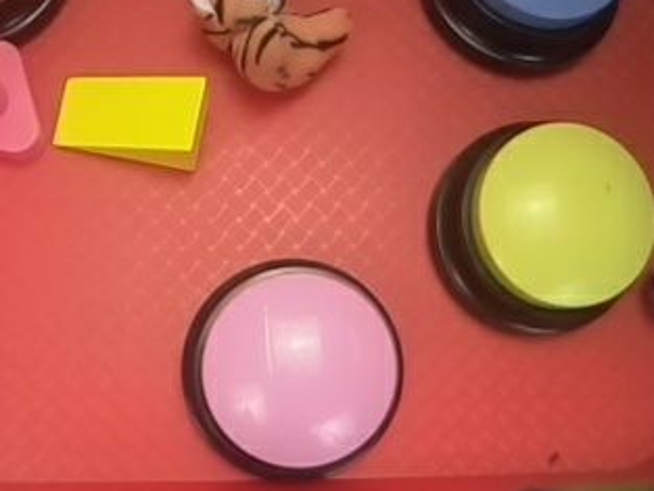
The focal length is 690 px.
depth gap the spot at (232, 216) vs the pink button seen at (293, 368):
4 centimetres.
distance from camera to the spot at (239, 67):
30 centimetres.
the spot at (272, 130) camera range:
30 centimetres.
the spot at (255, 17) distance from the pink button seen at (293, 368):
13 centimetres.
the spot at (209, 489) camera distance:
26 centimetres.
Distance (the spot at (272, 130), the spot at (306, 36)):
4 centimetres.
